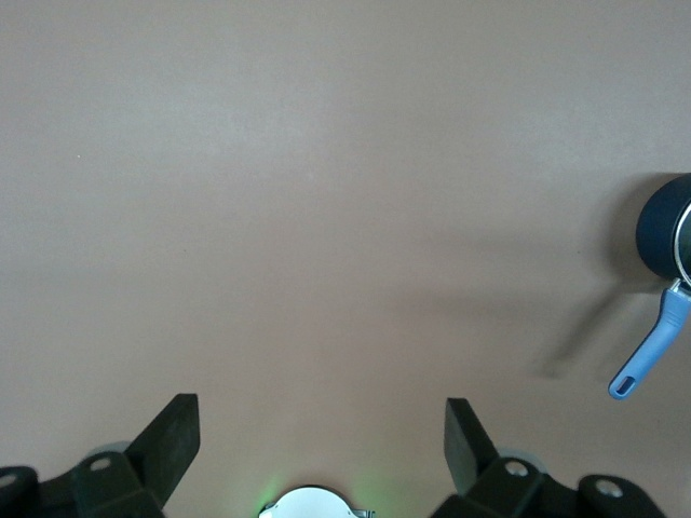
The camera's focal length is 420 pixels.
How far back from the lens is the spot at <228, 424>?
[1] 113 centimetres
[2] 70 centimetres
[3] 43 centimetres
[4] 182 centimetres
2
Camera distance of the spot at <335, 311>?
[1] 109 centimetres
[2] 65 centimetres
2
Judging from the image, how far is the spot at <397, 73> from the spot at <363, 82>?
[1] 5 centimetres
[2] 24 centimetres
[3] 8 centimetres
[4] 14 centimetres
1
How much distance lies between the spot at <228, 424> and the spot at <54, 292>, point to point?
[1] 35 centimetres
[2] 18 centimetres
1
